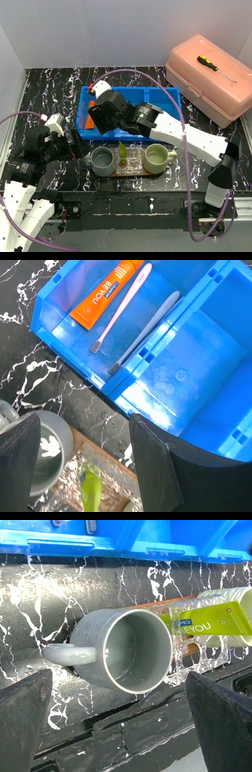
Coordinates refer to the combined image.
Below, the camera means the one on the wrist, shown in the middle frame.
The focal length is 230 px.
1. Tell me the distance from the viewpoint to the green tube at pixel (91, 496).
Roughly 22.5 centimetres from the viewpoint.
2. Which sits closer to the camera, the surface at (63, 279) or the surface at (204, 304), in this frame?
The surface at (63, 279) is nearer.
3. I need to know if the blue bin at pixel (180, 373) is closer than 20 centimetres to the camera. (Y/N)
N
4. Between the green tube at pixel (91, 496) and the blue bin at pixel (180, 373), what's the distance?
About 26.0 centimetres, straight-line.
5. How far away from the viewer does the surface at (173, 405) sit?
Roughly 40.5 centimetres from the viewpoint.
